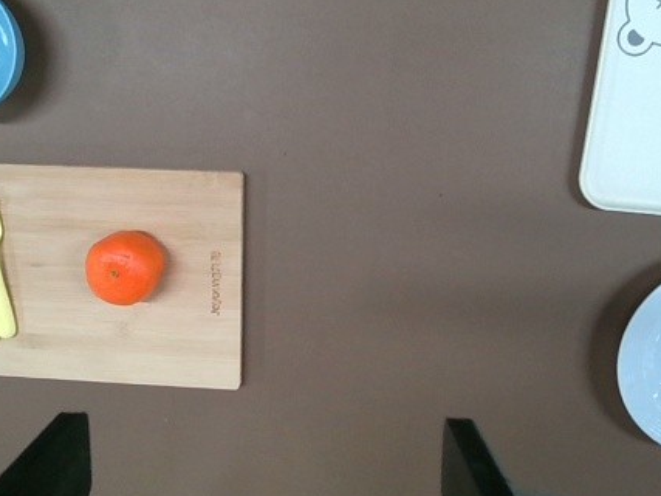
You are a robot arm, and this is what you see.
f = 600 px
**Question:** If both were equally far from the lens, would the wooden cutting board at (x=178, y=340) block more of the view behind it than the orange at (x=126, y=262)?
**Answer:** Yes

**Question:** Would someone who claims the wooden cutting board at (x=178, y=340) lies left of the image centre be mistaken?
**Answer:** No

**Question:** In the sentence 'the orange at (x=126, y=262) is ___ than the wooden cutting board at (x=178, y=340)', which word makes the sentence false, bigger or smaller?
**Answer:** Bigger

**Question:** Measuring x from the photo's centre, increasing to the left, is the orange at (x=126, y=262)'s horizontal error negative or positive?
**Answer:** Positive

